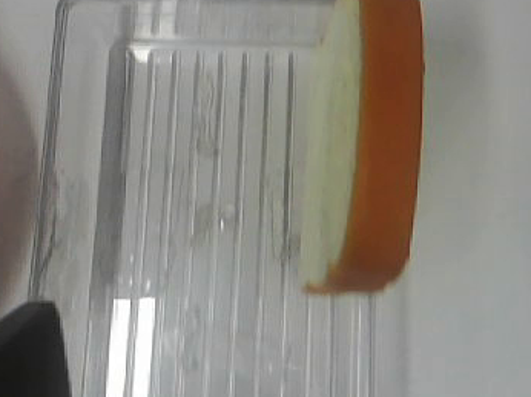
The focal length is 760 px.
Horizontally speaking, is the bread slice at (369,74) right of the tool tip? -> yes
What's the along-axis gap between the gripper tips and the bread slice at (369,74)? A rough figure will do. Tell me briefly. -> 10 centimeters ahead.
